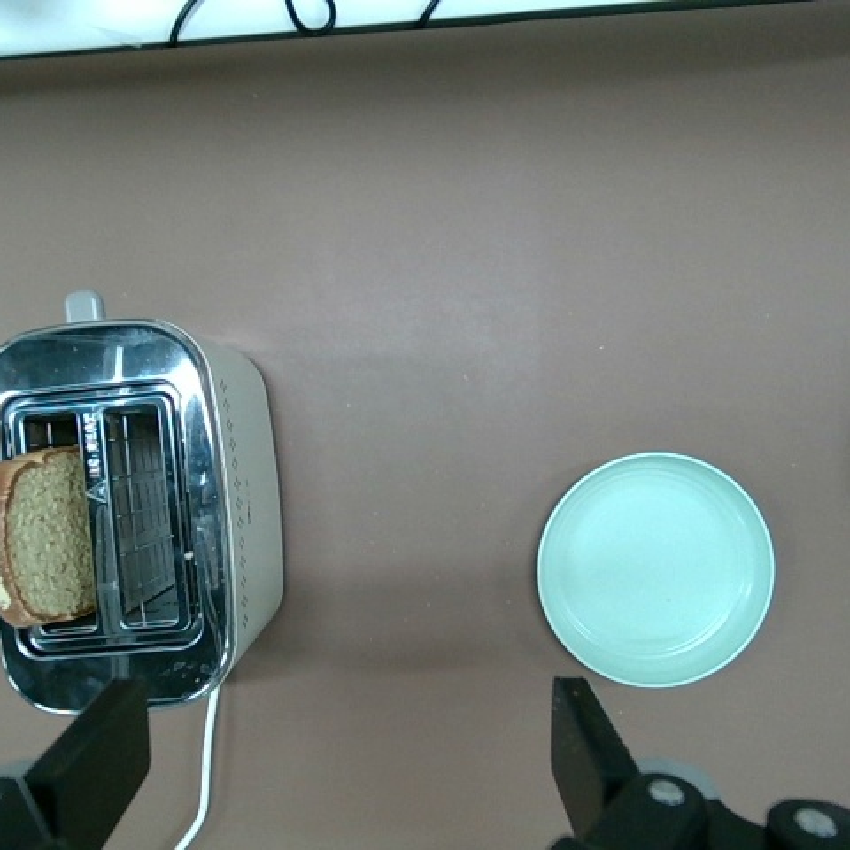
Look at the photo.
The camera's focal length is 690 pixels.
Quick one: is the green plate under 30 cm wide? Yep.
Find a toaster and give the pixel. x=236, y=514
